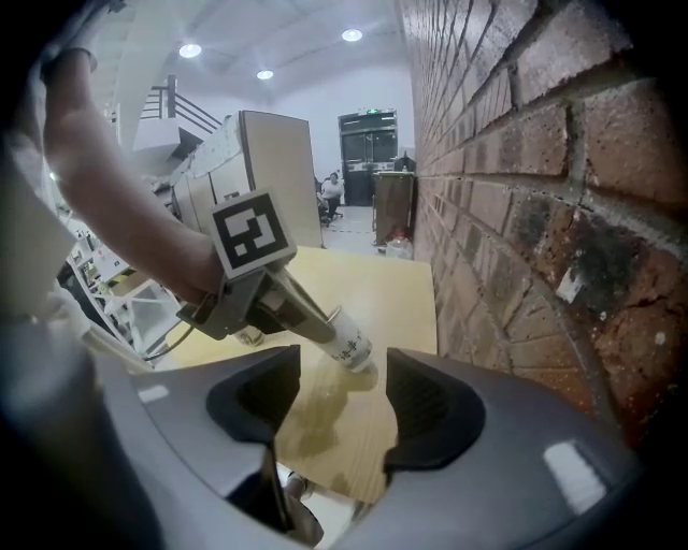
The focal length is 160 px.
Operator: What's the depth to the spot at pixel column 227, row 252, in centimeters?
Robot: 11.4 cm.
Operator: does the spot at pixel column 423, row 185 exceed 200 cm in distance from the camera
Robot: No.
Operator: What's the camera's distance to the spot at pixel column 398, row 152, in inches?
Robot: 164.6 in.
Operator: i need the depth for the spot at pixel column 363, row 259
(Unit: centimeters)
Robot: 58.5 cm.
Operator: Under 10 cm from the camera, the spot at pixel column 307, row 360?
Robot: No.
